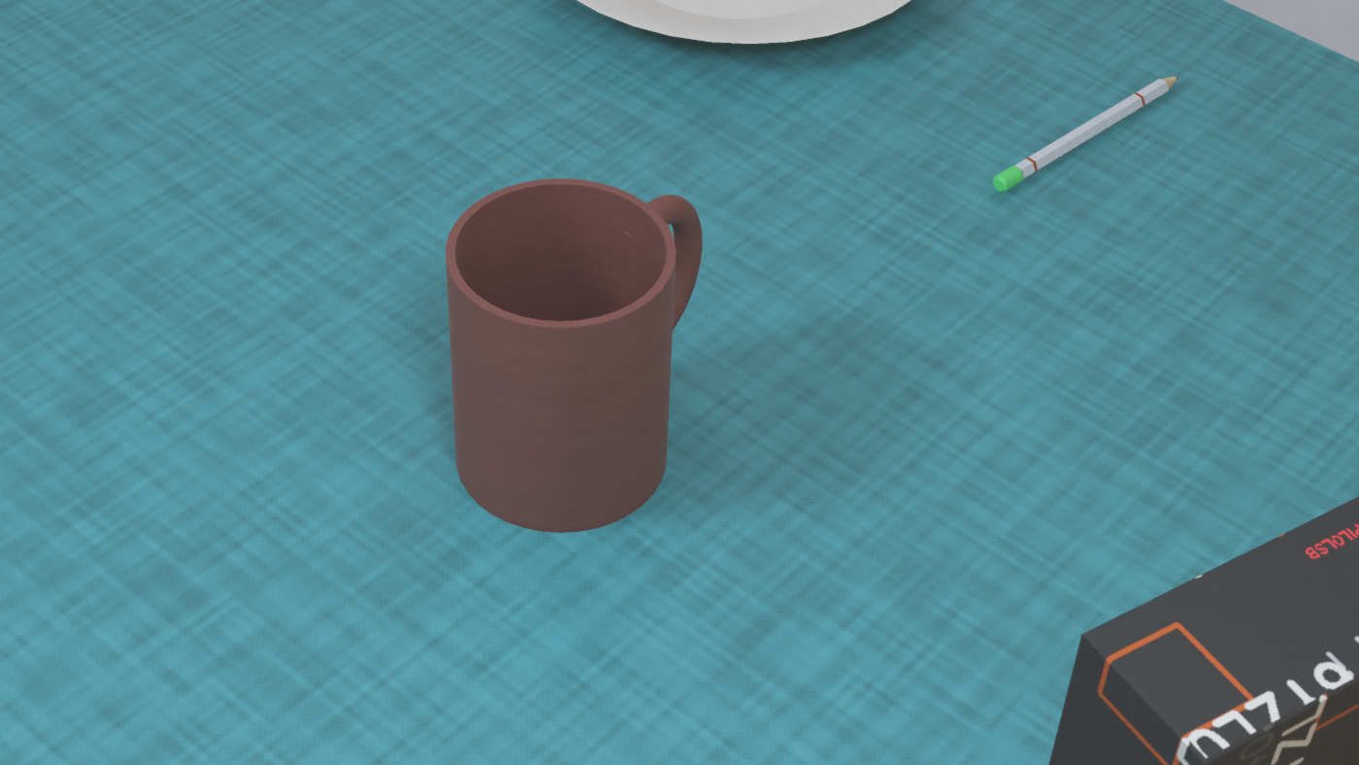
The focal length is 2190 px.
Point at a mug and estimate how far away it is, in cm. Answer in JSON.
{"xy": [569, 384], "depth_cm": 68.6}
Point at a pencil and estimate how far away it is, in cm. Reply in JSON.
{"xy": [1081, 134], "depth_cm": 89.3}
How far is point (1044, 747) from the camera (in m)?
0.676
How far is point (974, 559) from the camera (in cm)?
73.1
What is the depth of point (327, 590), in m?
0.711
